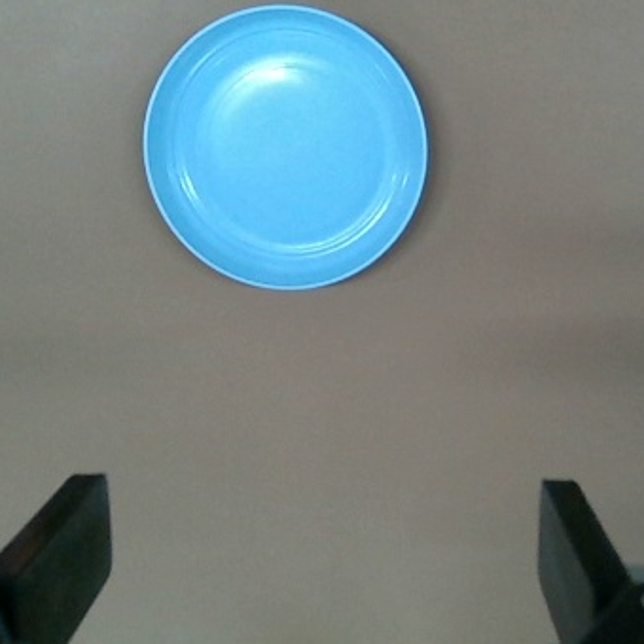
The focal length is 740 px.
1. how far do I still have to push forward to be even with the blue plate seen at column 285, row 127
roughly 0.374 metres
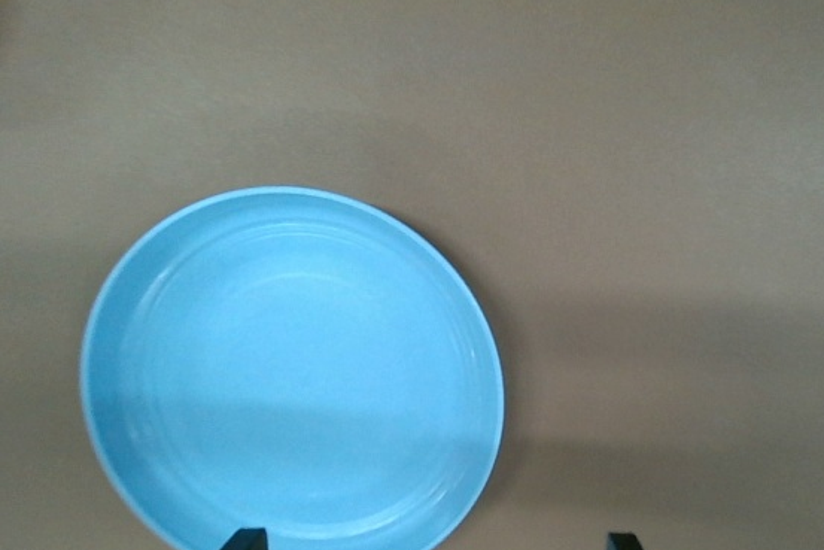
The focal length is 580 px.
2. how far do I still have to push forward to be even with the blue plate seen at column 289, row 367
roughly 0.128 metres
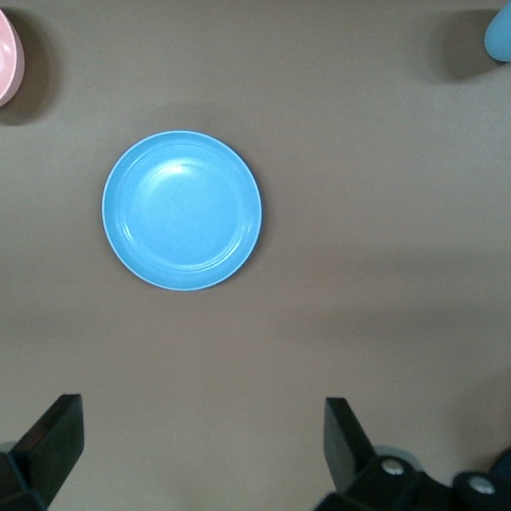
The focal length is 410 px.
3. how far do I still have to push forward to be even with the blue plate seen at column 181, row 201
roughly 0.375 metres
